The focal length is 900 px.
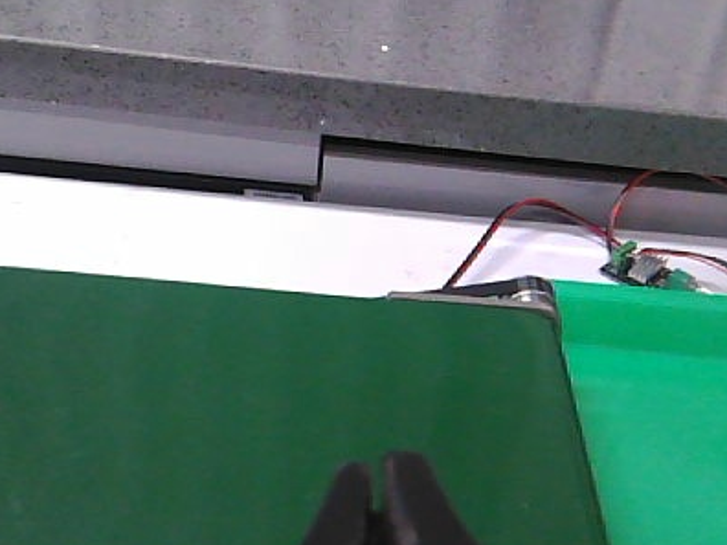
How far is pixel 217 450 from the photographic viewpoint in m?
0.325

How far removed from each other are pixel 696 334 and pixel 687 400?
0.041m

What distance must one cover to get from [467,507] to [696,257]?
0.994 ft

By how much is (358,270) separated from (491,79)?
140 millimetres

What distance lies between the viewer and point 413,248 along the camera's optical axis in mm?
558

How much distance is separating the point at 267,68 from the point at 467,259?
161mm

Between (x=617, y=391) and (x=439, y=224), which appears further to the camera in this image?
(x=439, y=224)

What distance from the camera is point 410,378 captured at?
364mm

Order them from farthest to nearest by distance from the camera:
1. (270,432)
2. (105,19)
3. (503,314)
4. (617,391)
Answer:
(105,19)
(617,391)
(503,314)
(270,432)

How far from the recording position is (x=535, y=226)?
0.591m

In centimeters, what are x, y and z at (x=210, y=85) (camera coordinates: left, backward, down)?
(9.0, -53.5, -11.0)

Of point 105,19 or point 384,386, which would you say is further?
point 105,19

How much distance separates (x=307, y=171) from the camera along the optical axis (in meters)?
0.590

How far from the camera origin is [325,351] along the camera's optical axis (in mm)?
372

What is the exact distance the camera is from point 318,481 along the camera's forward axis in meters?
0.318

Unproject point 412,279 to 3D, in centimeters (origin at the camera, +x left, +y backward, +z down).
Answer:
(-2.9, -53.2, 0.4)

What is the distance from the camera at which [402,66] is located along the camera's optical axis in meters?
0.551

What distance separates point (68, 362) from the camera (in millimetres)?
352

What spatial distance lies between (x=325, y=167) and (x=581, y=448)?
300 mm

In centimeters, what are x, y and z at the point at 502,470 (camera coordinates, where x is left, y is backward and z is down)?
(-5.1, -32.8, 7.2)

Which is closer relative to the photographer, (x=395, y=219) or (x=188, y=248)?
(x=188, y=248)

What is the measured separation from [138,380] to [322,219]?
0.247m

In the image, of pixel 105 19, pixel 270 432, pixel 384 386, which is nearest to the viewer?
pixel 270 432
